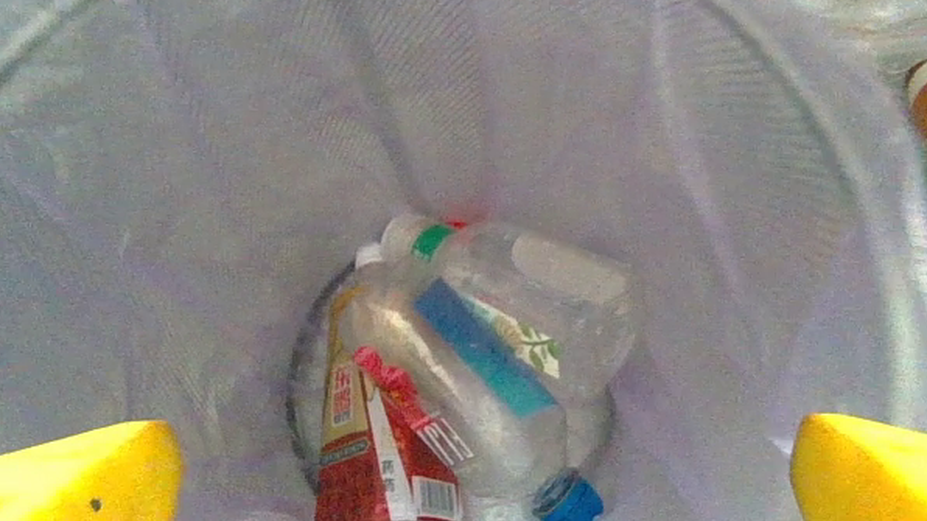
<question>How far in front of the end effector tip, along its axis, is the lavender bag at (202, 160)? Reply in plain English.</question>
<answer>Depth-wise, along the approach, the lavender bag at (202, 160) lies in front of the fingers by 162 millimeters.</answer>
<question>So is the lavender bag at (202, 160) left of the fingers, or right of them? Reply in plain English.</question>
<answer>To bring the tool in line with the lavender bag at (202, 160), nudge it left.</answer>
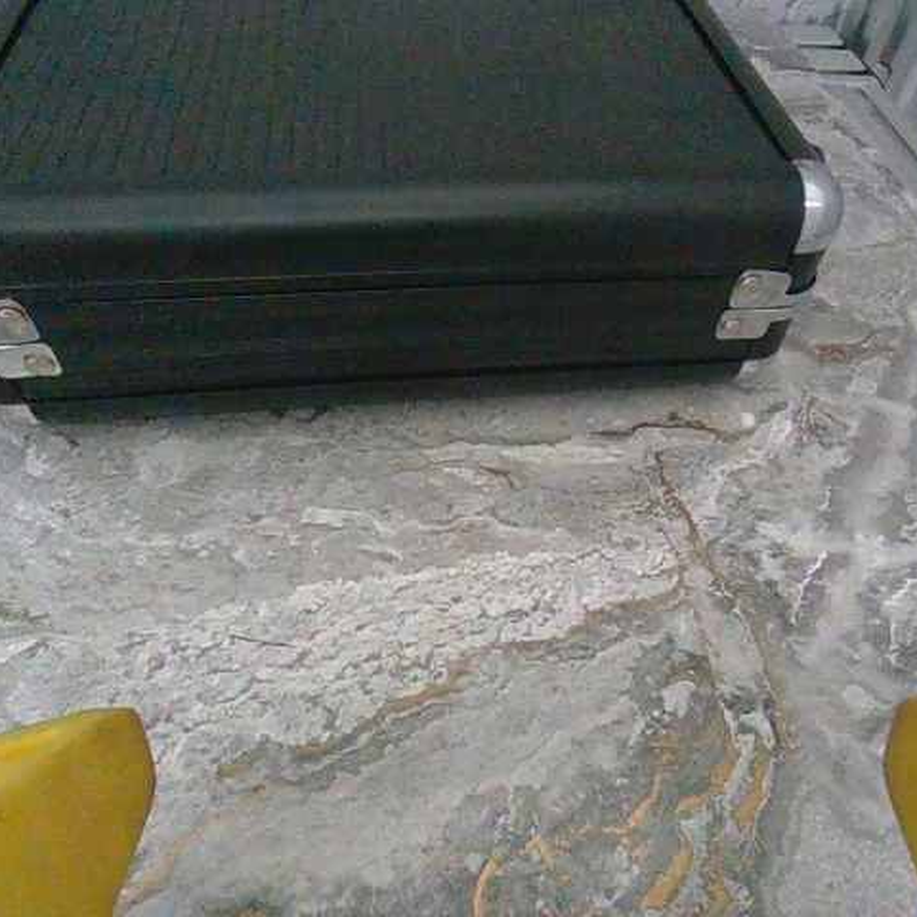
<question>How far in front of the end effector tip, along its axis, is the flat black case at (358, 191)? Reply in plain English.</question>
<answer>Depth-wise, along the approach, the flat black case at (358, 191) lies in front of the fingers by 95 millimeters.</answer>
<question>So is the flat black case at (358, 191) left of the fingers, or right of them? Reply in plain English.</question>
<answer>To bring the tool in line with the flat black case at (358, 191), nudge it left.</answer>
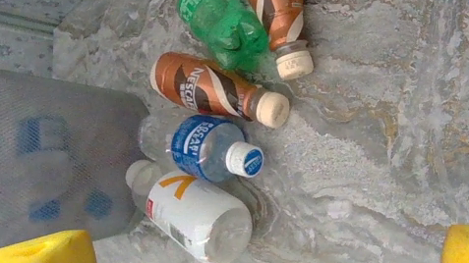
<question>How far in front of the end effector tip, along its axis, is the white bottle at (190, 214)? Reply in plain English.</question>
<answer>Depth-wise, along the approach, the white bottle at (190, 214) lies in front of the fingers by 208 millimeters.</answer>
<question>So is the green bottle at (219, 18) left of the fingers, or right of them? Reply in plain English.</question>
<answer>To bring the tool in line with the green bottle at (219, 18), nudge it left.</answer>
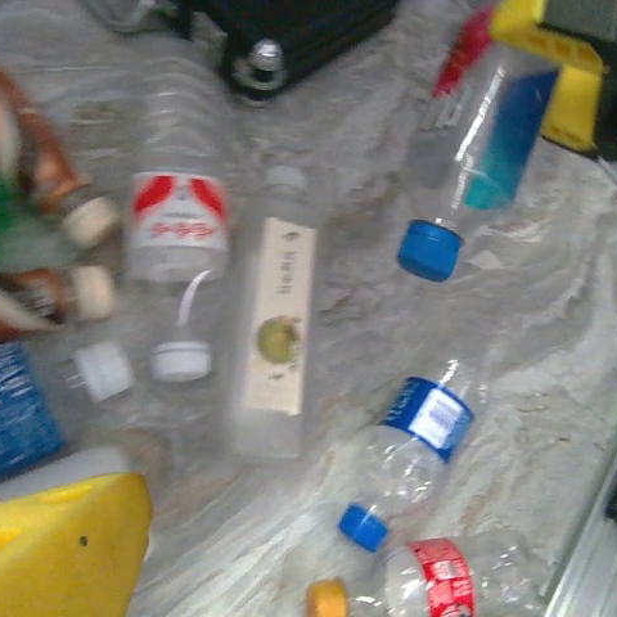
<question>How far in front of the end effector tip, along its axis, is the held bottle at (478, 148)? Reply in plain English.</question>
<answer>Depth-wise, along the approach, the held bottle at (478, 148) lies in front of the fingers by 196 millimeters.</answer>
<question>So is the held bottle at (478, 148) left of the fingers, or right of them? Reply in plain English.</question>
<answer>To bring the tool in line with the held bottle at (478, 148), nudge it right.</answer>
